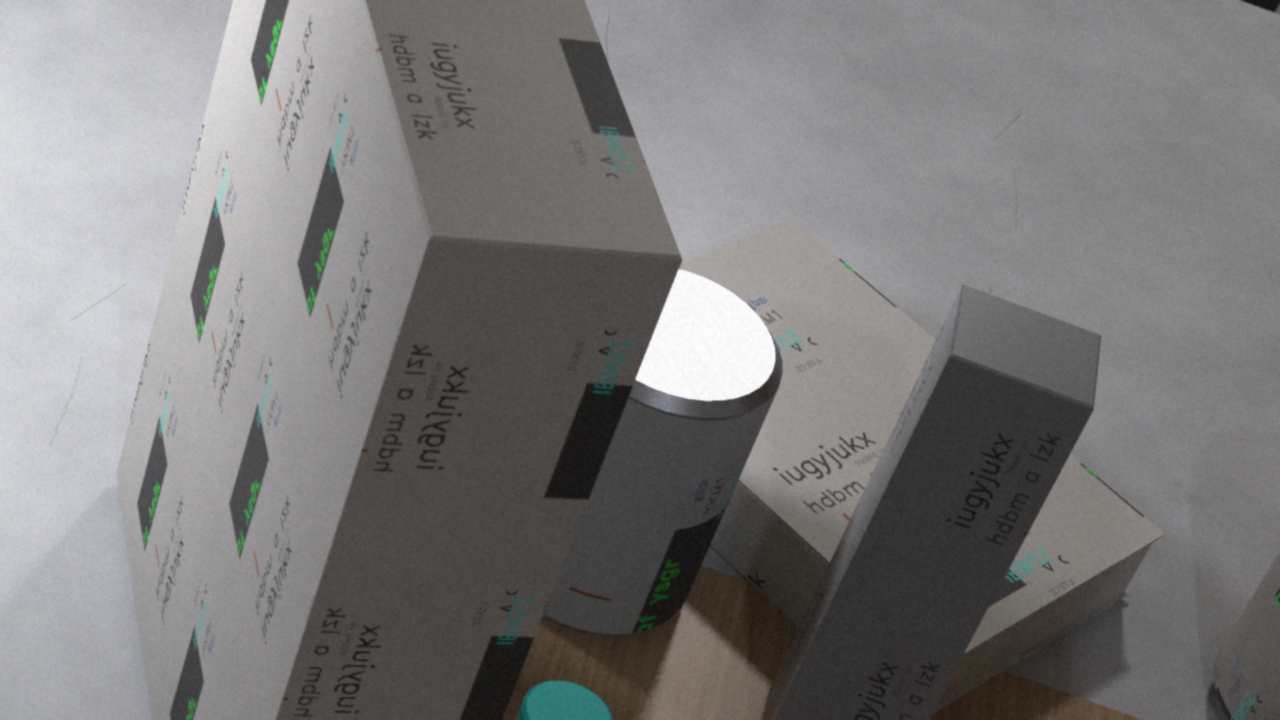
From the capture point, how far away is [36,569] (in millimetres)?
917

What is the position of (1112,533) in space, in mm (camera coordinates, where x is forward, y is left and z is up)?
(1039, -173, -64)

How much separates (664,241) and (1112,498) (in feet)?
1.42

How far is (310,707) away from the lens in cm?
74.1

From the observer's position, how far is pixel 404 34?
0.70 metres

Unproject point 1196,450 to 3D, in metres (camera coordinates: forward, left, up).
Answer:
(1.153, -0.226, -0.037)

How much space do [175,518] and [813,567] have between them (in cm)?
23.5

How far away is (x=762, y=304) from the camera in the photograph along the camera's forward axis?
108.1cm

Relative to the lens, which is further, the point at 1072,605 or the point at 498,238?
the point at 1072,605

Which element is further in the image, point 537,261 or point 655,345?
point 655,345

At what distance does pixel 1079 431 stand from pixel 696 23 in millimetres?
496

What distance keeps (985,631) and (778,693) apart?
0.274 ft

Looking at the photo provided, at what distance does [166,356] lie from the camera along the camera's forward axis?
893mm

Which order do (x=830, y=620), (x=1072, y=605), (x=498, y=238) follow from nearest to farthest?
(x=498, y=238), (x=830, y=620), (x=1072, y=605)

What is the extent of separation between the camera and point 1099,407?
45.51 inches

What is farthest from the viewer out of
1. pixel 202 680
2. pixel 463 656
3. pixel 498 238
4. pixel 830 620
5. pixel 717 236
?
pixel 717 236

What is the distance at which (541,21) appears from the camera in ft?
2.37

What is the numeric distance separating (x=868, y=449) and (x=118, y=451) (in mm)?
269

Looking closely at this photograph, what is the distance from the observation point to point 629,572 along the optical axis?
0.94 meters

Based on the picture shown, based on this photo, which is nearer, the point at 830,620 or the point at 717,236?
the point at 830,620

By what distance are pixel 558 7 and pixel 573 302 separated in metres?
0.10

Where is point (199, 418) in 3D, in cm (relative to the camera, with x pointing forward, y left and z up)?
(84.5, 13.1, -1.7)

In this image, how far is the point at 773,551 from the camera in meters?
1.00
